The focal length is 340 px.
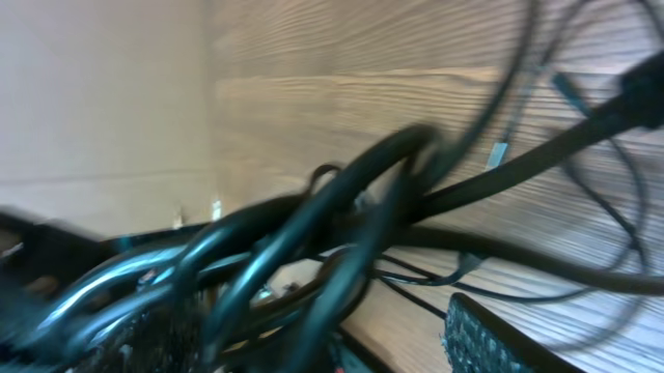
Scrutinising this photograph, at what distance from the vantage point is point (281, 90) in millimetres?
573

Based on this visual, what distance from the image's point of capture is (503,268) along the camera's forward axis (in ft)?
0.98

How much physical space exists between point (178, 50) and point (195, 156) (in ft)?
0.84

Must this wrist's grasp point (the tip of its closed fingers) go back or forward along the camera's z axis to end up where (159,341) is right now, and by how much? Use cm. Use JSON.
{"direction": "back", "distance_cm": 2.6}

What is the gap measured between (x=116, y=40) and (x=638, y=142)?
34.33 inches

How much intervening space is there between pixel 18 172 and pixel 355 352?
2.391 feet

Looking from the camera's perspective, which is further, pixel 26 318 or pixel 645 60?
pixel 645 60

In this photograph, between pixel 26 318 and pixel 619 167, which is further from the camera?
pixel 619 167

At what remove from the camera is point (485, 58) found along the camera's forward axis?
0.29m

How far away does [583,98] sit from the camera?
23.6 cm

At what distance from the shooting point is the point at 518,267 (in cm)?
28.8

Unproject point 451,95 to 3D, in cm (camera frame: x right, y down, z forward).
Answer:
(11.7, -8.4, 31.9)

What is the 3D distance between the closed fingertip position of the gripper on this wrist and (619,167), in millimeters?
240

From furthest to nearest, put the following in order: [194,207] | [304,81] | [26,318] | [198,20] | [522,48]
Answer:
[194,207] > [198,20] > [304,81] > [522,48] > [26,318]

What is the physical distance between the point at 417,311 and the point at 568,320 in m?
0.16

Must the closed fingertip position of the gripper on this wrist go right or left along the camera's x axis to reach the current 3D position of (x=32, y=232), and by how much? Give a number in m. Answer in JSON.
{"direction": "left", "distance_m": 0.130}

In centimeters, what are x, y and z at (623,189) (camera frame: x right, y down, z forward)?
(19.8, 0.3, 22.5)

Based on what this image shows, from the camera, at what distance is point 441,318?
0.36 m

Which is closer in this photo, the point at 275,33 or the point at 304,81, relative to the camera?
the point at 304,81

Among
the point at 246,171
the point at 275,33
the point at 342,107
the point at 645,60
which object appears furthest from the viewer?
the point at 246,171

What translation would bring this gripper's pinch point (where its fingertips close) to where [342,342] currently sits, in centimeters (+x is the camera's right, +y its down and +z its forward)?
(1.9, 18.6, 37.4)

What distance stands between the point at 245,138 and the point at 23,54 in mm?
437

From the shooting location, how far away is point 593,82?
23.1cm

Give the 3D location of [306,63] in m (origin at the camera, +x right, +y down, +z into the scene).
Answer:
(-0.034, -0.181, 0.504)

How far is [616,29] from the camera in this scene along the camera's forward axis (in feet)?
0.72

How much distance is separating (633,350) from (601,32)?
8.63 inches

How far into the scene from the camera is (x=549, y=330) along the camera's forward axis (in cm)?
27.3
